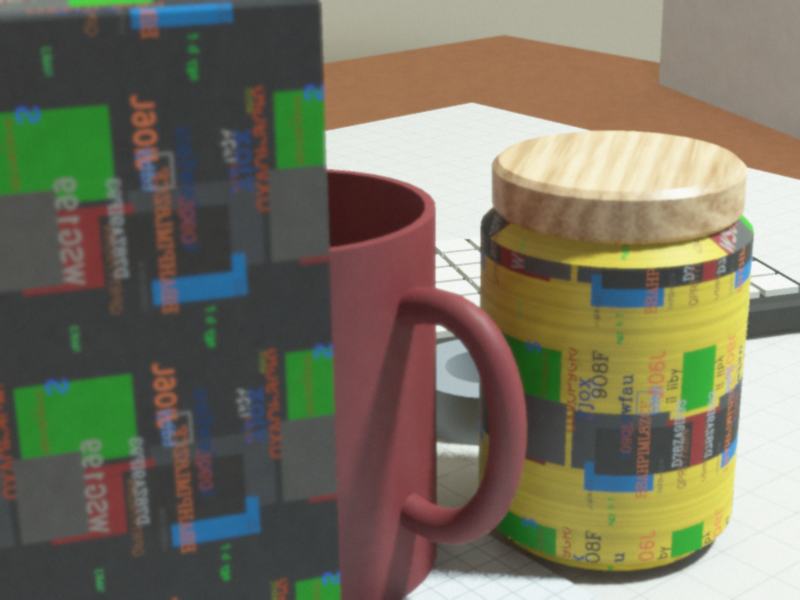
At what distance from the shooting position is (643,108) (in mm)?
5173

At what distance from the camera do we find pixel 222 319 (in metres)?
0.273

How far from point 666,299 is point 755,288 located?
0.230m

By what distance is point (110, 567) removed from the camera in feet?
0.928

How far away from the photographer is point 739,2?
4.952 metres

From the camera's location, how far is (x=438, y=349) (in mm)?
533

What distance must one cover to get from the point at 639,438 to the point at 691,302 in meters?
0.042

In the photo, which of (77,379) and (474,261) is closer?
(77,379)

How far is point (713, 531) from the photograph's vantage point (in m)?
0.417

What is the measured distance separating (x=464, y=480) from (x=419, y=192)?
11.7cm

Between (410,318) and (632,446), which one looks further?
(632,446)

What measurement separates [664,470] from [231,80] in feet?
0.650

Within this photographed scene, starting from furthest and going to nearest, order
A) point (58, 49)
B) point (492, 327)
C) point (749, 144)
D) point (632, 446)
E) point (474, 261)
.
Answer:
point (749, 144), point (474, 261), point (632, 446), point (492, 327), point (58, 49)

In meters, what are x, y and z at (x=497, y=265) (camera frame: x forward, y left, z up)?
(0.399, -0.028, 0.010)

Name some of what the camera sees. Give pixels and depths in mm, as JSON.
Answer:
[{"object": "jar", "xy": [620, 340], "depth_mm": 382}]

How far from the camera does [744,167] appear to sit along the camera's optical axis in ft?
1.309

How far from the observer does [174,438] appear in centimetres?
27.8

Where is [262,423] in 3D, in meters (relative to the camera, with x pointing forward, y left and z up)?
(0.283, 0.028, -0.025)
